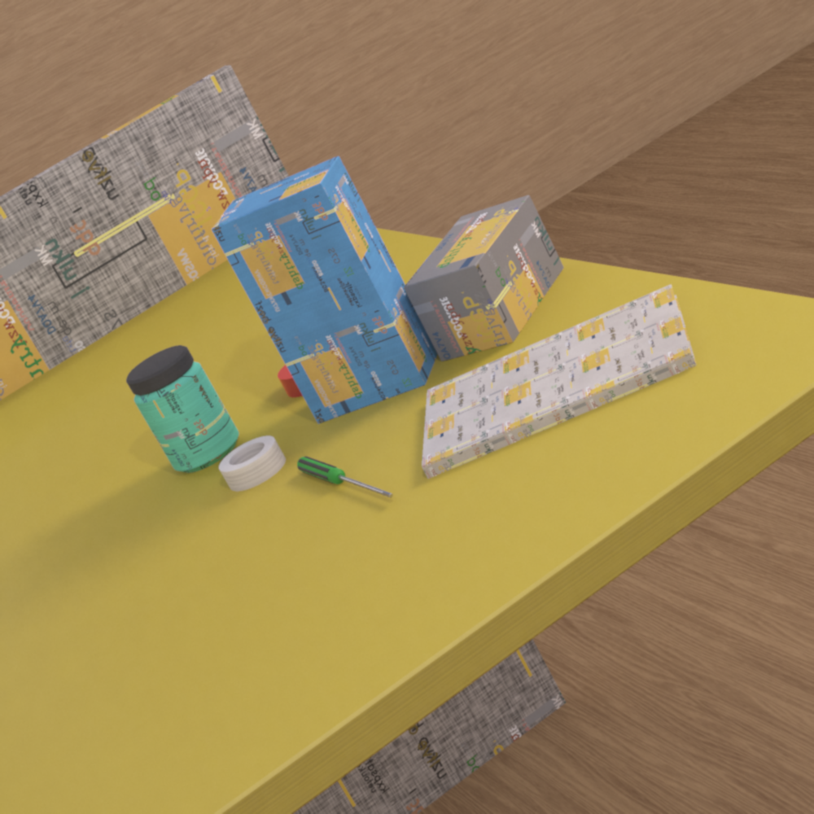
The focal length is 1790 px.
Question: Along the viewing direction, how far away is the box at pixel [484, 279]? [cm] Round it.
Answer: The depth is 142 centimetres.

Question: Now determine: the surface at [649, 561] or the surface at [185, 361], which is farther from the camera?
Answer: Farther: the surface at [649, 561]

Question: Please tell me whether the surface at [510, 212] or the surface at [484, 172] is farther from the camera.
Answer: The surface at [484, 172] is further.

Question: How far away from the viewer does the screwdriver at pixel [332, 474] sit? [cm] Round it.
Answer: Estimated at 134 centimetres.

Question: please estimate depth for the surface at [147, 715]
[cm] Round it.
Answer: Depth: 115 centimetres.

